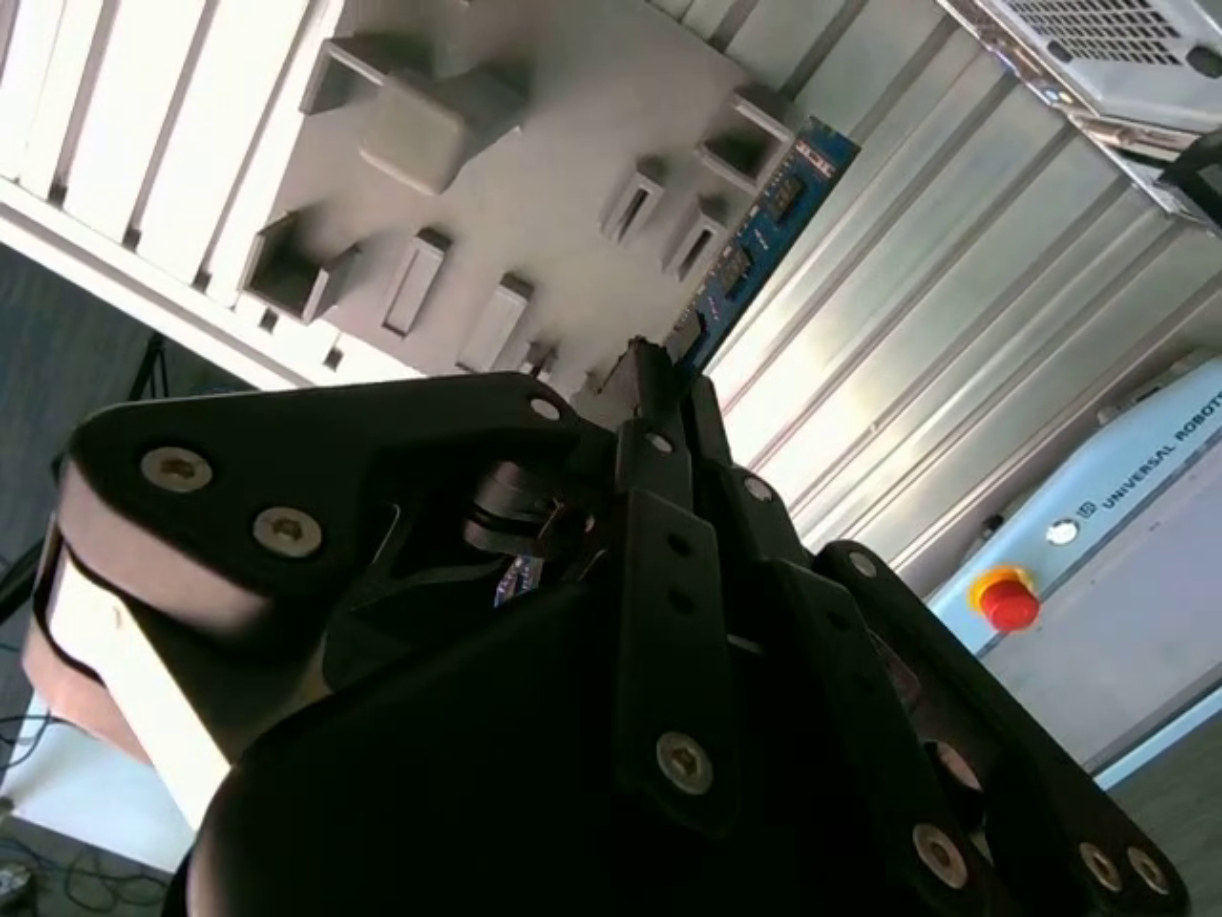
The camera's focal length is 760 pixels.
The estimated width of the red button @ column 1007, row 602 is 0.03 m.
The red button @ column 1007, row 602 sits 0.42 m from the camera.
